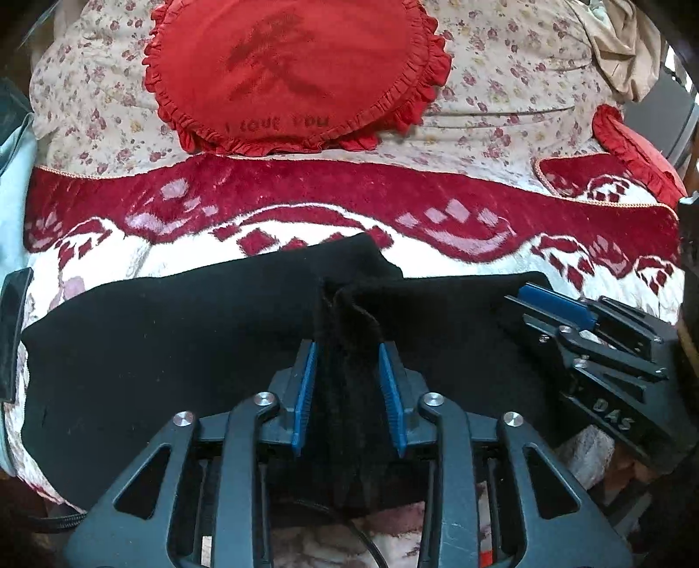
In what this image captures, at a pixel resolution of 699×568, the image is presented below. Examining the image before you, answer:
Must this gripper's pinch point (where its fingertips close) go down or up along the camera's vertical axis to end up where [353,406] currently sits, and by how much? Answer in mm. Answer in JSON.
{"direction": "down", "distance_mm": 19}

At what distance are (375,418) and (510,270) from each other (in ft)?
0.537

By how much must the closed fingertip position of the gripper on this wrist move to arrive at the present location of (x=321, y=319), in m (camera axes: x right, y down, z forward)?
(-0.011, -0.019, -0.004)

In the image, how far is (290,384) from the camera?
0.090m

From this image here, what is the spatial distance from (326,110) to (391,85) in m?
0.093

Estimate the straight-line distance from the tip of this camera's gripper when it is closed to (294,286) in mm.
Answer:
44

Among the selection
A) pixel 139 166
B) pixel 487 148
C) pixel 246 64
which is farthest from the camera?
pixel 487 148

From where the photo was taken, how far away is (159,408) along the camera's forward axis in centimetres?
9.7

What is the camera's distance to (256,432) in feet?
0.213

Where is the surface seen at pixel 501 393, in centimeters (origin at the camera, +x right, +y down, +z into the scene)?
(8.1, 5.6, 11.5)

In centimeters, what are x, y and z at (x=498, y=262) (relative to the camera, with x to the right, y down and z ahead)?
(12.5, -1.9, 19.5)

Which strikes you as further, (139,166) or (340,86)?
(139,166)

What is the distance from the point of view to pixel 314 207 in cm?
20.8

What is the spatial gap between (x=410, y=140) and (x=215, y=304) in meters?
0.408

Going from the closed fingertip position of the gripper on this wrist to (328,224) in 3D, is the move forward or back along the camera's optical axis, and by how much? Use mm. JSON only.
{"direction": "forward", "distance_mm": 67}

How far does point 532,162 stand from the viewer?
40.7 centimetres

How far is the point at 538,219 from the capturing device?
24.6 centimetres

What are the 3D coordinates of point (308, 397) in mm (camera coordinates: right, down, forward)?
(-13, 40, 90)

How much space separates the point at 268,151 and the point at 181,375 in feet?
0.978

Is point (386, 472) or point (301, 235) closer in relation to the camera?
point (386, 472)

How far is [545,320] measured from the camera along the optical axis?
0.380ft

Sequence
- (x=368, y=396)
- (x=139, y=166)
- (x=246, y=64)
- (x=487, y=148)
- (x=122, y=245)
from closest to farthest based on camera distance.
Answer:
1. (x=368, y=396)
2. (x=122, y=245)
3. (x=246, y=64)
4. (x=139, y=166)
5. (x=487, y=148)

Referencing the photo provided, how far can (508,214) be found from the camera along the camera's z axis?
23.6 centimetres

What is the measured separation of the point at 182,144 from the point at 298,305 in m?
0.366

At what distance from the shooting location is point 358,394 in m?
0.114

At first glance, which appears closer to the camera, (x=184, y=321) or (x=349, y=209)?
(x=184, y=321)

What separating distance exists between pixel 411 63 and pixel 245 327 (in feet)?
1.192
